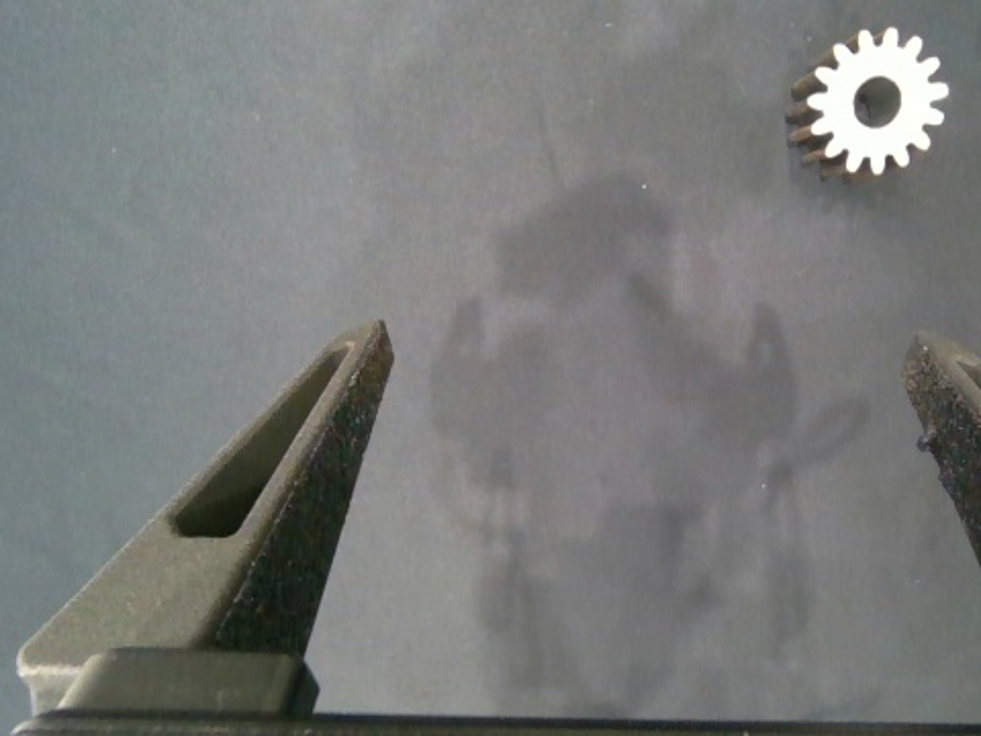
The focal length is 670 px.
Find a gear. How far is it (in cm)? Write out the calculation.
Pixel: (867, 95)
Edge pixels: (826, 55), (910, 158)
Apparent size = √((910 − 826)² + (158 − 55)²) = 133 px
Physical size ≈ 4.1 cm
Depth = focal length × physical size ÷ apparent size = 670 × 4.1 ÷ 133 = 20.7 cm
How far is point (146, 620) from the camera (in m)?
0.066
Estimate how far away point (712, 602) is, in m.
0.268
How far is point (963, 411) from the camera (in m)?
0.102
